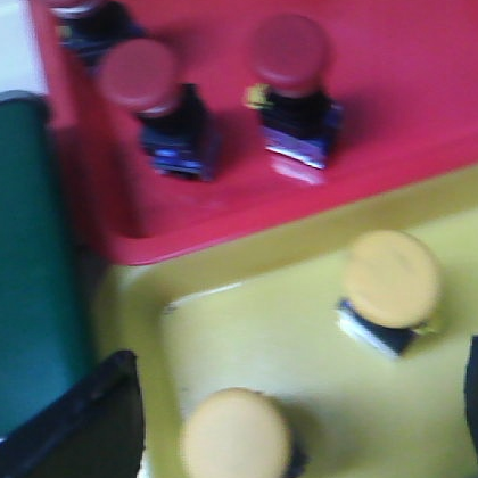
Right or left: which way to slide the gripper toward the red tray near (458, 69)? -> right
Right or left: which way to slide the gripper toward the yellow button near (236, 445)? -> left
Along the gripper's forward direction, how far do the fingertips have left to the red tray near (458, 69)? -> 24.5 centimetres
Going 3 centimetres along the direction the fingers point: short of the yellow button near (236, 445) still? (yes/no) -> yes
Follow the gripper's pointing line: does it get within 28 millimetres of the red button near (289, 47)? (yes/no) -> no
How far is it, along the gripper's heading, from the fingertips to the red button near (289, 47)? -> 16.5 centimetres
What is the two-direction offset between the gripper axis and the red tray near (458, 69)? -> right: 8.9 centimetres, up: 4.5 centimetres
